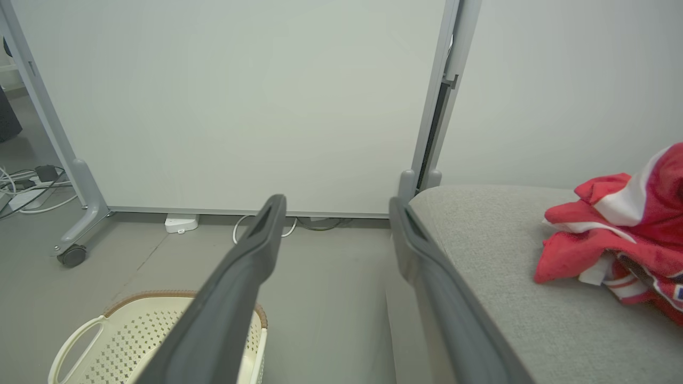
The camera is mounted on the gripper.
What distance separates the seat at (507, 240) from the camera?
329 mm
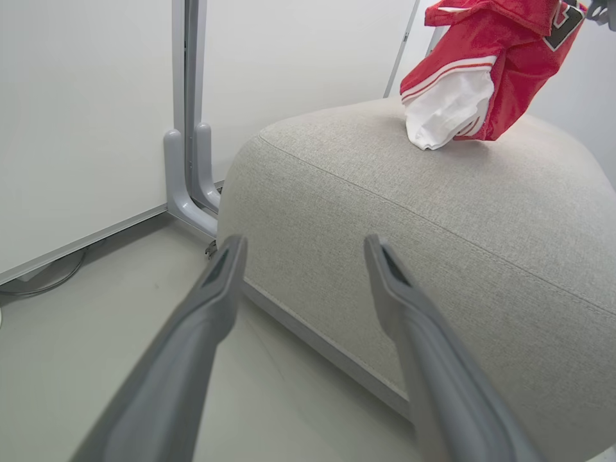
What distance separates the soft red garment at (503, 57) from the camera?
355 mm
